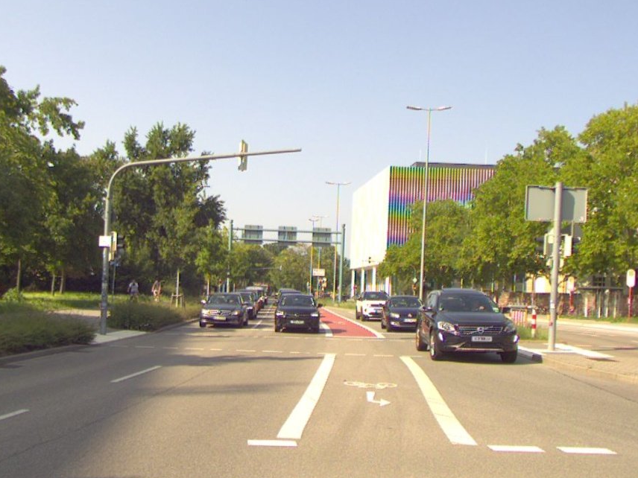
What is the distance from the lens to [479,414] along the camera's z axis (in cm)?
961

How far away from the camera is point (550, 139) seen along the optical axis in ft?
260

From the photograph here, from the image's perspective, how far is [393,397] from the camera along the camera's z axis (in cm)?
1095

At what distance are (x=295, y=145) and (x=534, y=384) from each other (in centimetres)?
1157

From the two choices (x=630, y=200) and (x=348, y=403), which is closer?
(x=348, y=403)

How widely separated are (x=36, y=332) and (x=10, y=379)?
4934 millimetres

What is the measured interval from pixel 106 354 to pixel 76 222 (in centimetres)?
2219

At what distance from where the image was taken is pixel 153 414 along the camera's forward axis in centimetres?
856

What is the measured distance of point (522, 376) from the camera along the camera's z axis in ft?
47.1

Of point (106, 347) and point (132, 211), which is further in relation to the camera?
point (132, 211)

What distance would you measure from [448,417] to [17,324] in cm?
1068

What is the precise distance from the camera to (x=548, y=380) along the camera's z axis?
45.7 ft

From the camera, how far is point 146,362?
48.0 ft

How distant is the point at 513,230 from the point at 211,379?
66229 millimetres

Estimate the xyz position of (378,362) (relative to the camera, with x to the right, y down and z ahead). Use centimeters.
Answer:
(124, 259, 1630)

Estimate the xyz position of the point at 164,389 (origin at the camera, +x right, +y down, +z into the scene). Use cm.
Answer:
(-235, 219, 1093)

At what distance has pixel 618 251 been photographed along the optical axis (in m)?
66.2

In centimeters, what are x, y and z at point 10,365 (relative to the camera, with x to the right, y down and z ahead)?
(-592, 232, 1341)

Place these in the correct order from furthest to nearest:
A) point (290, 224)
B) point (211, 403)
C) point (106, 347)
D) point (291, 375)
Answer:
point (290, 224) → point (106, 347) → point (291, 375) → point (211, 403)

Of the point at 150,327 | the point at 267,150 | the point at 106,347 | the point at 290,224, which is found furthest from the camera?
the point at 290,224

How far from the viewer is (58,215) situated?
3557 centimetres

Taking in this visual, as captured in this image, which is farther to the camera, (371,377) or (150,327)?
(150,327)

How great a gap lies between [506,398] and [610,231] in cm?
5986
